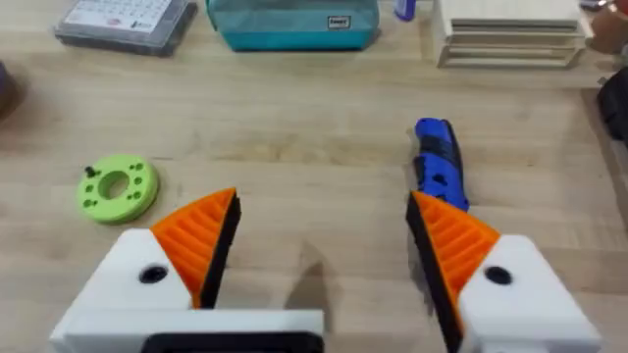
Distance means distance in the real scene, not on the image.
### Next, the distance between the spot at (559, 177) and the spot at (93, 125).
607 millimetres

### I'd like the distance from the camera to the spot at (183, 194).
440 millimetres

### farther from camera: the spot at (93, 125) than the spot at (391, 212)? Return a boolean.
true

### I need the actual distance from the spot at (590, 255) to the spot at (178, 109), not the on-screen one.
533 millimetres

